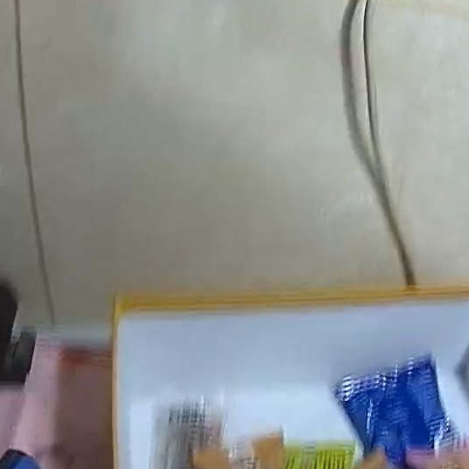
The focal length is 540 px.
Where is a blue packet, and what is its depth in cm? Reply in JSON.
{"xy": [397, 416], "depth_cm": 43.0}
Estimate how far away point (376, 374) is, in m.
0.476
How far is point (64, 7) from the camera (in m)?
0.326
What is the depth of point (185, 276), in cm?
49.9
